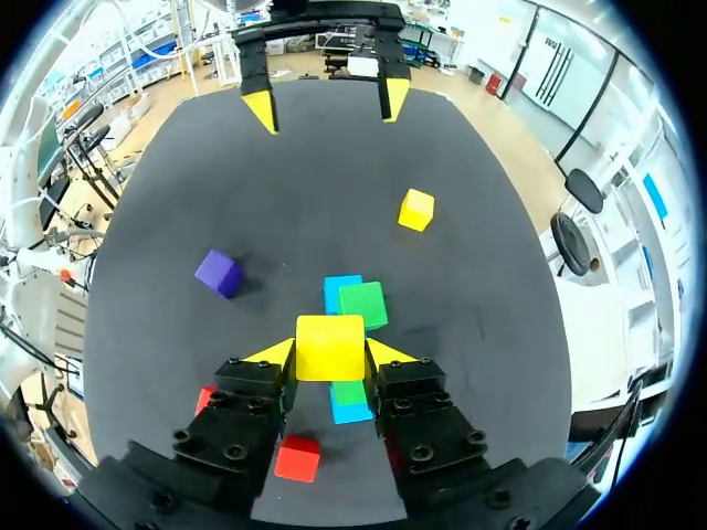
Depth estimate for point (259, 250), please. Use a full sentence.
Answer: Seen from the camera, point (259, 250) lies at a depth of 228 mm.
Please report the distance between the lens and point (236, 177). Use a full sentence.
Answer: Looking through the camera, point (236, 177) is about 270 mm away.
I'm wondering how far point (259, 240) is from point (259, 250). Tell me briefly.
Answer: Straight-line distance, point (259, 250) to point (259, 240): 12 mm.
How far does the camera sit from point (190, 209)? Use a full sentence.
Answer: From where the picture was taken, point (190, 209) is about 244 mm away.
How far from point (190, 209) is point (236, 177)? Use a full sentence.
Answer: The segment joining point (236, 177) and point (190, 209) has a length of 73 mm.
